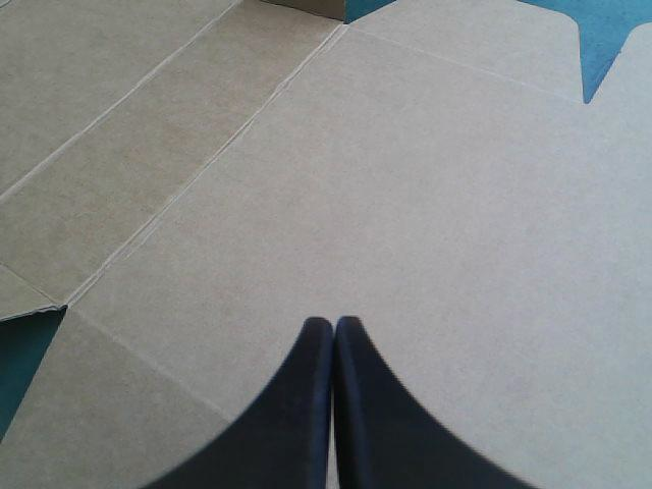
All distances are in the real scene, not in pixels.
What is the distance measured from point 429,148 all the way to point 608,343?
0.482ft

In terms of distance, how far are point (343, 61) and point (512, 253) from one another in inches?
7.37

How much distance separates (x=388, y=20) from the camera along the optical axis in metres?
0.395

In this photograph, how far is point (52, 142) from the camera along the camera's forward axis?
13.20 inches

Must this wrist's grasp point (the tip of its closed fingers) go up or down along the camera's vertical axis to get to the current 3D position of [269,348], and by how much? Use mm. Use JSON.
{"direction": "down", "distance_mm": 31}

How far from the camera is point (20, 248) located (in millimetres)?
288

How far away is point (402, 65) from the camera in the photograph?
364 mm

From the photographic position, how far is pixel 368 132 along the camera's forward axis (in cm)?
32.9

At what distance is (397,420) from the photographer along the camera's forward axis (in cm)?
7.6

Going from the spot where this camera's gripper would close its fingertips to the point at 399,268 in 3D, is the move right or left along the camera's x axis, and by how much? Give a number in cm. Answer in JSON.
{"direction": "right", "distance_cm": 3.9}

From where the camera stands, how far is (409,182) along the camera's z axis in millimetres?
304

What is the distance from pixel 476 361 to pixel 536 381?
0.027 m

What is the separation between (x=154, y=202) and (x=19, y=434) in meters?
0.136

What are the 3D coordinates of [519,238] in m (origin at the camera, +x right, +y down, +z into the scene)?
(0.107, 0.010, 0.279)

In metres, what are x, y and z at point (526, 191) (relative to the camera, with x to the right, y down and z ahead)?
(0.118, -0.018, 0.297)

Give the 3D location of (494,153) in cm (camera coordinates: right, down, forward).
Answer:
(10.5, -4.2, 31.5)

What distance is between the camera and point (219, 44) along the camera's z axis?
388 millimetres

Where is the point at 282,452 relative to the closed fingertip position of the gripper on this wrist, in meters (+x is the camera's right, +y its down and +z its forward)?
(-0.007, -0.001, -0.055)

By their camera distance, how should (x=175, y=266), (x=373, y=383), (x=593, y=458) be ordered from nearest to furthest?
(x=373, y=383)
(x=593, y=458)
(x=175, y=266)

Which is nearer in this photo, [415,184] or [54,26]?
[415,184]

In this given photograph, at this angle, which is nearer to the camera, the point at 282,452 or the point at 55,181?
the point at 282,452

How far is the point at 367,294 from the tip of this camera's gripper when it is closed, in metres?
0.142

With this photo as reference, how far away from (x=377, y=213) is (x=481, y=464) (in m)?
0.230

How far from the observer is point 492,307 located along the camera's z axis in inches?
10.09

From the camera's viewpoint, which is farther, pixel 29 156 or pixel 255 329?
pixel 29 156

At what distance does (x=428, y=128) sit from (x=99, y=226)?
0.211 meters

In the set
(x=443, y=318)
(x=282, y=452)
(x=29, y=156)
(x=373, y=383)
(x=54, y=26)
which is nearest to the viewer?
(x=282, y=452)
